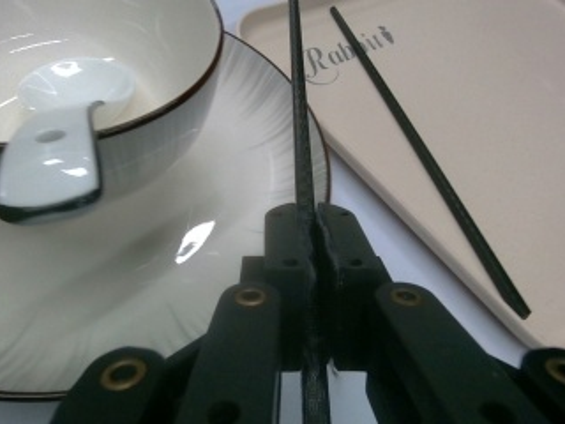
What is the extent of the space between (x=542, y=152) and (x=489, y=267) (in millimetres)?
118

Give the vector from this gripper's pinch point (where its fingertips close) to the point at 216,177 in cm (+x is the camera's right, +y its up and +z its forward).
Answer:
(-3.7, 2.4, 6.4)

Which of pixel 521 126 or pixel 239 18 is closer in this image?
pixel 239 18

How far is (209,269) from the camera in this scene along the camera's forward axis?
0.153 m

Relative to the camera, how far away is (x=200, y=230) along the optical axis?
0.162 m

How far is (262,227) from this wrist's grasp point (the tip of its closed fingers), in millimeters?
55

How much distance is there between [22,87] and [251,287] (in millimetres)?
138

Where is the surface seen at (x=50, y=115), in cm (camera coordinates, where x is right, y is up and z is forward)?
(-5.3, 2.2, 8.5)

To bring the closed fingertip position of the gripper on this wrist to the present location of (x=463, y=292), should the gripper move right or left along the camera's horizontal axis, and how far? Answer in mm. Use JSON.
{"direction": "right", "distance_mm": 82}

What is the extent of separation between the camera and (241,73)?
0.645 feet

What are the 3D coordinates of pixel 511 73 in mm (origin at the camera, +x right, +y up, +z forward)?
(180, 109, 306)

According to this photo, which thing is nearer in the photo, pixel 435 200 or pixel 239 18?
pixel 435 200

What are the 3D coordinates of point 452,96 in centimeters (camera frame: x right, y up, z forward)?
(11.8, 8.0, 26.9)

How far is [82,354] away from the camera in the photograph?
4.92 inches

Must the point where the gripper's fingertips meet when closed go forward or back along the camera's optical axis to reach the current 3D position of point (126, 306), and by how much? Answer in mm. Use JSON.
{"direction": "forward", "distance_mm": 25}

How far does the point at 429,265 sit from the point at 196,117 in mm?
135

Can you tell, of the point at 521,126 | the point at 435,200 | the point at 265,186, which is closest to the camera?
the point at 265,186

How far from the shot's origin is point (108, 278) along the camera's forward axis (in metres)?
0.143

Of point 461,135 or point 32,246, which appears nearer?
point 32,246

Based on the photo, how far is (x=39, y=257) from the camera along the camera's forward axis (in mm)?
141

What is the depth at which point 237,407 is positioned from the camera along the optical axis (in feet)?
0.158

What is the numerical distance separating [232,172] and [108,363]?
13.2cm

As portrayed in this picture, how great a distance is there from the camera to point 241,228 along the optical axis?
16.6 cm

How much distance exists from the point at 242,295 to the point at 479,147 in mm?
229

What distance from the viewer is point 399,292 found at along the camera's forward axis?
0.234 feet

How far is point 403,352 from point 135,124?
0.269 feet

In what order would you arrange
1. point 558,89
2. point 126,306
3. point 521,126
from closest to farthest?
1. point 126,306
2. point 521,126
3. point 558,89
